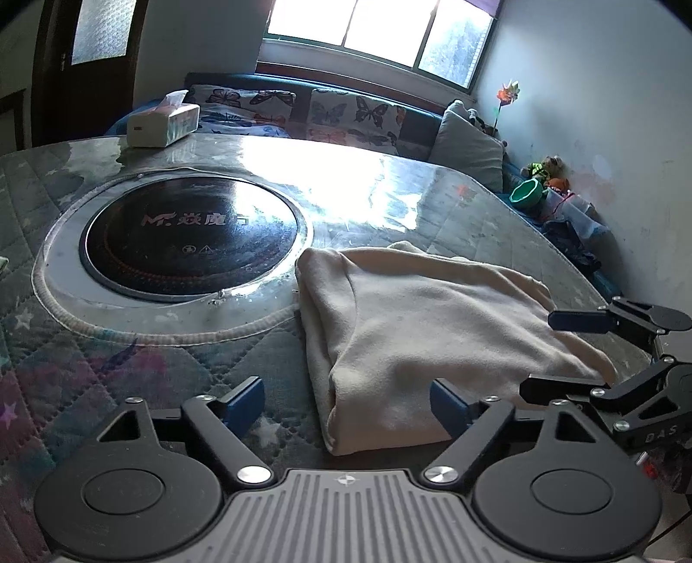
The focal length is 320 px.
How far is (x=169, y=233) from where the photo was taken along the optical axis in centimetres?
26.4

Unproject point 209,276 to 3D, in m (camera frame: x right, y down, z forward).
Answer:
(-0.110, -0.022, 0.237)

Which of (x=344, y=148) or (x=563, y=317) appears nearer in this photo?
(x=563, y=317)

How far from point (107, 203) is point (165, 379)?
0.254 meters

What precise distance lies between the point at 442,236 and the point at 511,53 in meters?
3.076

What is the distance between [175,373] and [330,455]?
0.100 meters

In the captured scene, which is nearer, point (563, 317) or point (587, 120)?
point (563, 317)

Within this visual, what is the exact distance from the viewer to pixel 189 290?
21.9 centimetres

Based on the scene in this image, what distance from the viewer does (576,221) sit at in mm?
1547

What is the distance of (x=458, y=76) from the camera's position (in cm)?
249.7

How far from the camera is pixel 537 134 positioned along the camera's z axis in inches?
77.81

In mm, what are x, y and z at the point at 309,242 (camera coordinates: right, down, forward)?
(-37, -59, 306)

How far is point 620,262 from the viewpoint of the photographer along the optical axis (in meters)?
1.471

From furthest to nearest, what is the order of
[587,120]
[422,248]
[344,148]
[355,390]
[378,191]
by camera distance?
[587,120] > [344,148] > [378,191] > [422,248] > [355,390]

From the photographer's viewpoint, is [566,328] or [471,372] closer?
[471,372]

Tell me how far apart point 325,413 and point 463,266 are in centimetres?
20.1

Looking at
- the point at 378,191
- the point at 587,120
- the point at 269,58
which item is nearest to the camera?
the point at 378,191

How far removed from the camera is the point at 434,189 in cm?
55.1

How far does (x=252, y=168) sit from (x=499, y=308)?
36.9cm

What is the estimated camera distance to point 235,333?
20.1cm

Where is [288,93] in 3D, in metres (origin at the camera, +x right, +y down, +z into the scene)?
(-0.348, -1.225, 1.562)

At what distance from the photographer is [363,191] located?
443 millimetres

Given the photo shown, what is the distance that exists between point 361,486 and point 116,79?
2441 mm
